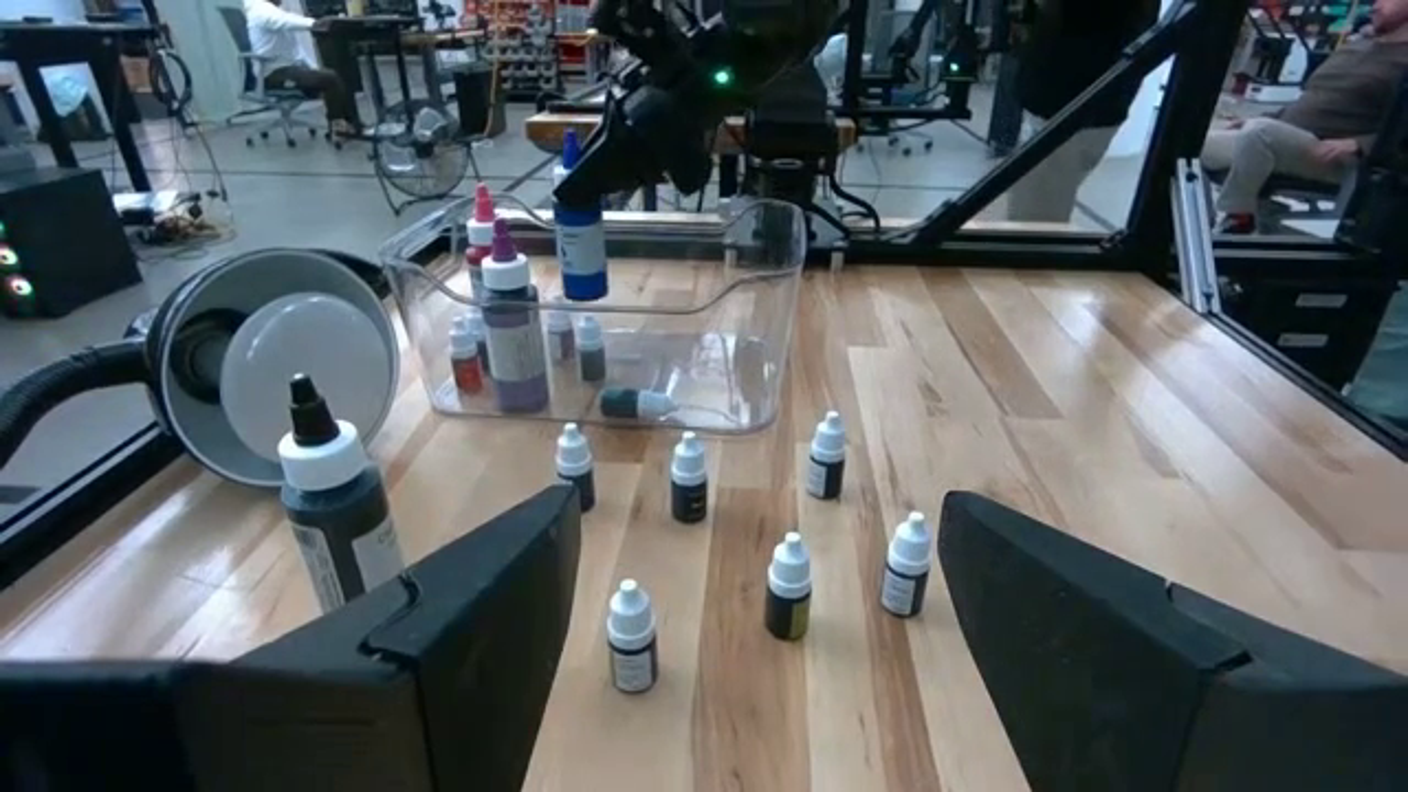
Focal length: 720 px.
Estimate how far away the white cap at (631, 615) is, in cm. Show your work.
Real size ≈ 2.8 cm
Edges: (631, 579), (631, 650)
Size in the image = 650 - 579 = 71 px
Depth = focal length · real size / size in the image = 720 · 2.8 / 71 = 28.4 cm
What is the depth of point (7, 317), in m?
2.840
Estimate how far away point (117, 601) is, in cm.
31.7
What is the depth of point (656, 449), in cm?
42.8
